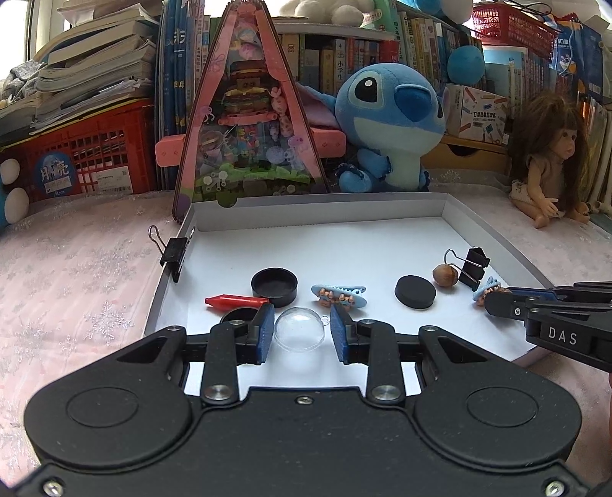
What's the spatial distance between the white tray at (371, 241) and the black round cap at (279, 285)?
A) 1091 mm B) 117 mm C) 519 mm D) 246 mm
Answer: B
